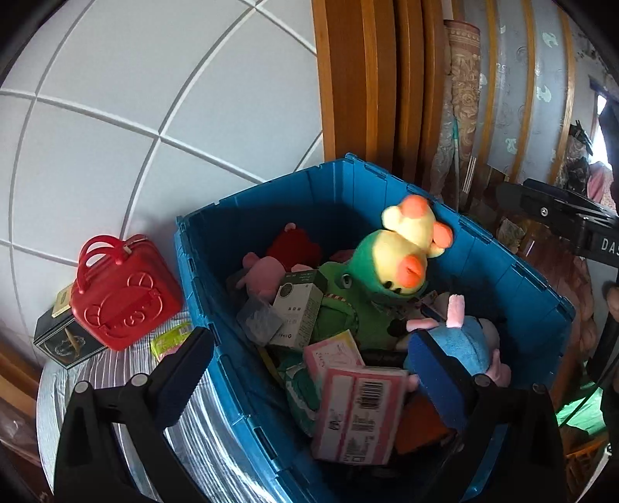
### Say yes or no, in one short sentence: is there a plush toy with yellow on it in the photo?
Yes, there is a plush toy with yellow on it.

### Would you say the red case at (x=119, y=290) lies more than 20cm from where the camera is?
Yep

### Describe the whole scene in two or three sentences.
A large blue plastic bin filled with plush toys and small boxes stands in front of a white wall with a diamond pattern. To its left, a red case with a bear face rests beside a dark box on a shiny silver surface. Black gripper parts show at the bottom and right edges, and brown wooden panels and patterned wallpaper are visible in the background.

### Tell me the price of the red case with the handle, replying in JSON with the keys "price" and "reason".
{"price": null, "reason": "The photo shows no price for the red case, so I can't tell what it cost."}

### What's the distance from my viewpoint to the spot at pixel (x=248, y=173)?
About 62.3cm

